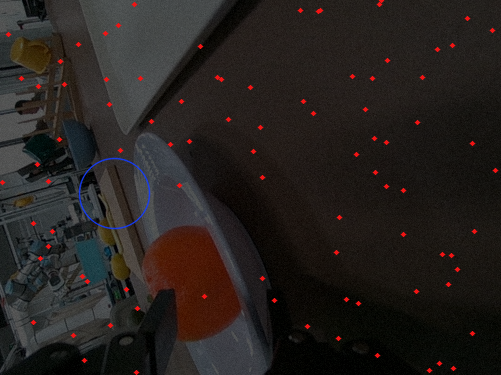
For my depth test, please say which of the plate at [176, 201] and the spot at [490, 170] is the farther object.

the plate at [176, 201]

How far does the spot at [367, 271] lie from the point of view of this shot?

about 13.5 centimetres

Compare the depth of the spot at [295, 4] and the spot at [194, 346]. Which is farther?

the spot at [194, 346]

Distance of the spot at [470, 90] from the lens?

about 8.3 centimetres

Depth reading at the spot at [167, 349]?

about 14.6 centimetres

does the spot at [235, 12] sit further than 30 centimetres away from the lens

no

